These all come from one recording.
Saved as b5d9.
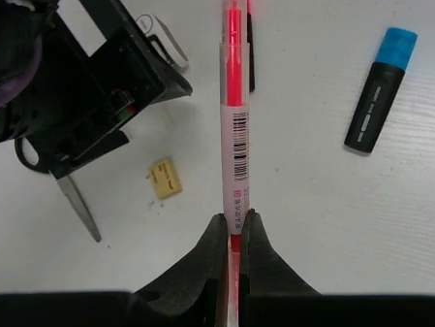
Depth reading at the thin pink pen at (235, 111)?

128 mm.

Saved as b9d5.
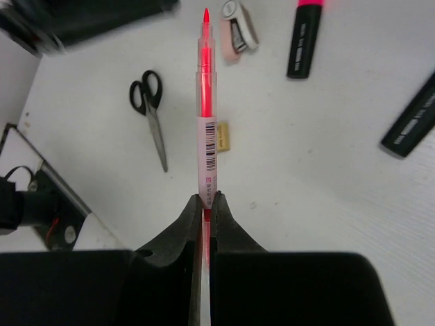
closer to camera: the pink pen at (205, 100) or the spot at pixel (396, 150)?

The pink pen at (205, 100).

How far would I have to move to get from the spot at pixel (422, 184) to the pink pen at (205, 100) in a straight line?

205 mm.

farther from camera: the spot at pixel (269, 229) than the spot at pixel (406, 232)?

Yes.

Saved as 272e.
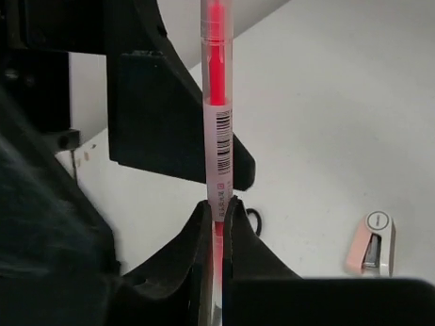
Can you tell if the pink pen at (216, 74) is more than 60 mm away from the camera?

Yes.

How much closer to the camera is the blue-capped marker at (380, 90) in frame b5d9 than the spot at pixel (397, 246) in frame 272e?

63 mm.

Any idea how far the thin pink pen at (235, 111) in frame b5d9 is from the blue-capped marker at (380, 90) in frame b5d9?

221 mm.

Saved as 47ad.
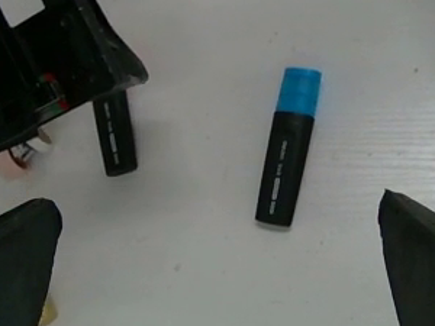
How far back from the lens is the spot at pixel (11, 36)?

273 mm.

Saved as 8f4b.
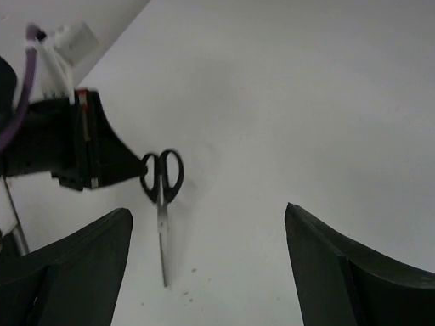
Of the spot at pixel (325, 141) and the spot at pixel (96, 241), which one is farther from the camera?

The spot at pixel (325, 141).

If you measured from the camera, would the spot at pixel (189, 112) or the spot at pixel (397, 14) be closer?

The spot at pixel (397, 14).

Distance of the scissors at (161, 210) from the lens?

394 mm.

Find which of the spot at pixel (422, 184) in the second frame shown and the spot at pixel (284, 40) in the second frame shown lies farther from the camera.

The spot at pixel (284, 40) in the second frame shown.

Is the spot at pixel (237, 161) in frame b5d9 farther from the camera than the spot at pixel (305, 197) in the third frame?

No.

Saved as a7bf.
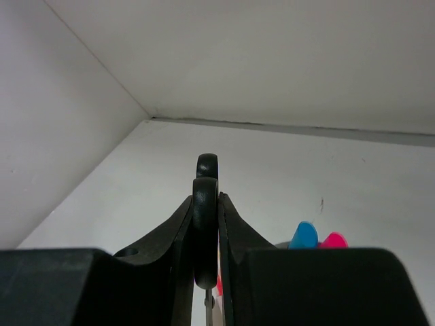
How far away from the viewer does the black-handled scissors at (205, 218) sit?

109 mm.

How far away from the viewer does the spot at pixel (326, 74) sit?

377 mm.

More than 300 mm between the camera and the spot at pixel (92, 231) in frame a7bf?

Yes.

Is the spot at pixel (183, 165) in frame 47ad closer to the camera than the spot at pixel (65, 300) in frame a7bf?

No.

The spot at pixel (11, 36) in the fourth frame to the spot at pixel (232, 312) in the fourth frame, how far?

211 mm.

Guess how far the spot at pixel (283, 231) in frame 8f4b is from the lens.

354 mm.

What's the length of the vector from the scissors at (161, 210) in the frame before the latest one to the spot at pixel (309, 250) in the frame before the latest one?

302 mm.

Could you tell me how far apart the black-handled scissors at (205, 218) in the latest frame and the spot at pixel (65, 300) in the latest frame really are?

80 mm.

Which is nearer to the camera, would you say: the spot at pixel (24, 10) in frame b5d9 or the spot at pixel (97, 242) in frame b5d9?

The spot at pixel (24, 10) in frame b5d9.

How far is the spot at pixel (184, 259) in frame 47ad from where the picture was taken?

387 mm.

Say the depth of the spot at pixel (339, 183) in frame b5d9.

318 mm.

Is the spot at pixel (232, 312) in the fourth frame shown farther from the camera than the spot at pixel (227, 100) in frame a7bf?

No.

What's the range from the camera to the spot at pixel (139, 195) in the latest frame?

648 mm.

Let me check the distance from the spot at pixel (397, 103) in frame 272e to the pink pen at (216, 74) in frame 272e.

424 mm.

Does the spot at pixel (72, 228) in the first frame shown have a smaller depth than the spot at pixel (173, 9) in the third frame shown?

Yes.

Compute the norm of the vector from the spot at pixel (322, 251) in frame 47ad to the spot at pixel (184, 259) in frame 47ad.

92 mm.

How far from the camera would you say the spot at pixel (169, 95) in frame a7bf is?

788 mm.

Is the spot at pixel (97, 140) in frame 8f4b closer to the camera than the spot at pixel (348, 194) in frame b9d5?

No.

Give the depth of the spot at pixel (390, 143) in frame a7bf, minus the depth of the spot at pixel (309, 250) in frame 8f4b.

251 mm.

